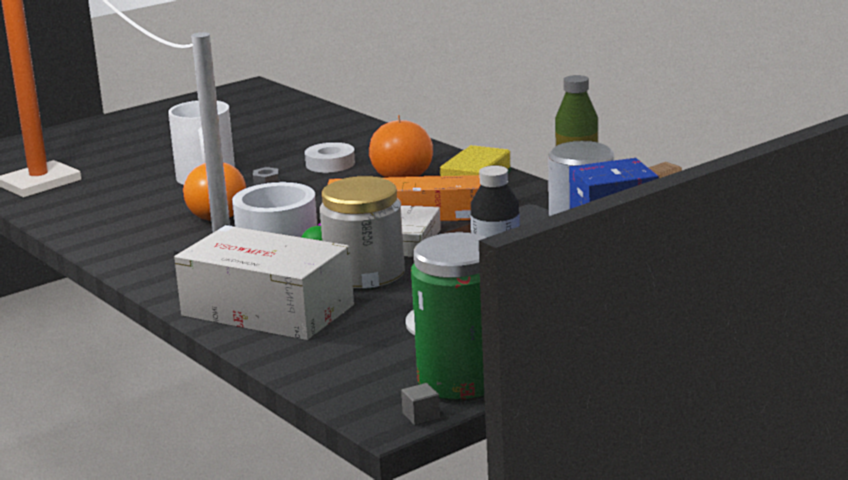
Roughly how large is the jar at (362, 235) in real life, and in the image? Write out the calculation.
Actual size ≈ 12.5 cm
Edge pixels: (358, 177), (366, 290)
Size in the image = √((366 - 358)² + (290 - 177)²) = 113 px
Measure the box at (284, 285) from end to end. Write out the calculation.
Actual size ≈ 18.6 cm
Edge pixels: (176, 268), (352, 296)
Size in the image = √((352 - 176)² + (296 - 268)²) = 178 px
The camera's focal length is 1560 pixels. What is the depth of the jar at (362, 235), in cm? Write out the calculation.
Depth = focal length × actual size / size in the image = 1560 × 12.5 / 113 = 172.6 cm
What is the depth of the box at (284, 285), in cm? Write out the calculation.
Depth = focal length × actual size / size in the image = 1560 × 18.6 / 178 = 163.0 cm
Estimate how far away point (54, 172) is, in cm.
207.0
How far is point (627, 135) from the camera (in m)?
4.64
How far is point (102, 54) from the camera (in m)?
5.83
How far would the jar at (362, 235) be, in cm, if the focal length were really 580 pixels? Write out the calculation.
Depth = focal length × actual size / size in the image = 580 × 12.5 / 113 = 64.2 cm
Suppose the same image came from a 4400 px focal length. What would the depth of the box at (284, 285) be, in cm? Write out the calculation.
Depth = focal length × actual size / size in the image = 4400 × 18.6 / 178 = 459.8 cm
